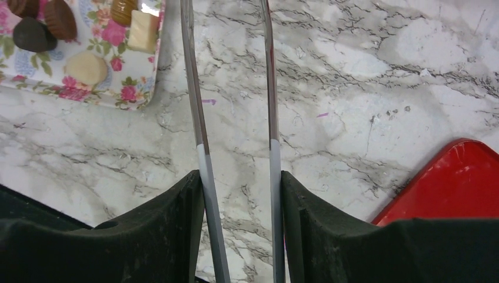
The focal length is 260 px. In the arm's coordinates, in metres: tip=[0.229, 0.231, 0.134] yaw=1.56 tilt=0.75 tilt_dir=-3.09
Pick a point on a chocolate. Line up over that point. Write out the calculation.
Chocolate: pixel (33, 38)
Where the gripper would land: (253, 146)
Gap right in the picture ≈ -0.204 m
Gap up in the picture ≈ 0.108 m
Picture right, in the arm's axes = (cos(yaw), sin(yaw)) = (cos(1.56), sin(1.56)) = (0.011, 1.000)
Picture up, in the arm's axes = (-sin(yaw), cos(yaw)) = (-1.000, 0.011)
Move = gap right * picture right + gap up * picture up = -0.204 * (0.011, 1.000) + 0.108 * (-1.000, 0.011) = (-0.110, -0.203) m
New position = tip + move = (0.229, 0.231) + (-0.110, -0.203) = (0.119, 0.028) m
Length of the move = sqrt((-0.110)^2 + (-0.203)^2) = 0.231 m
Lined up already (within 0.02 m)? 0.231 >= 0.02, so no
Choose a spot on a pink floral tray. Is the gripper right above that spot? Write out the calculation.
Pink floral tray: pixel (32, 71)
Where the gripper would land: (253, 146)
Gap right in the picture ≈ -0.231 m
Gap up in the picture ≈ 0.082 m
Picture right, in the arm's axes = (cos(yaw), sin(yaw)) = (cos(1.56), sin(1.56)) = (0.011, 1.000)
Picture up, in the arm's axes = (-sin(yaw), cos(yaw)) = (-1.000, 0.011)
Move = gap right * picture right + gap up * picture up = -0.231 * (0.011, 1.000) + 0.082 * (-1.000, 0.011) = (-0.085, -0.230) m
New position = tip + move = (0.229, 0.231) + (-0.085, -0.230) = (0.144, 0.001) m
Length of the move = sqrt((-0.085)^2 + (-0.230)^2) = 0.245 m
Lined up (within 0.02 m)? 0.245 >= 0.02, so no
